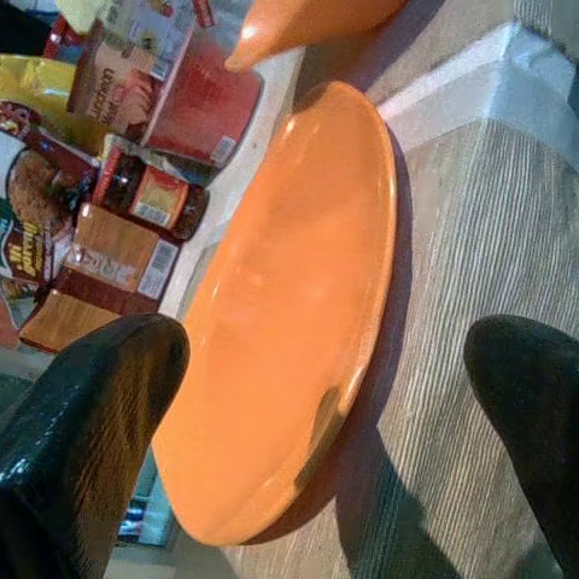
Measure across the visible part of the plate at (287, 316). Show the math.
Physical size ~ 18.7 cm
Opposite edges: (193, 537), (376, 110)
Apparent size = sqrt((376 - 193)**2 + (537 - 110)**2) = 465 px
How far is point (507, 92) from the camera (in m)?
0.16
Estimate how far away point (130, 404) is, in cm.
8.1
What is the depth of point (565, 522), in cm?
7.5
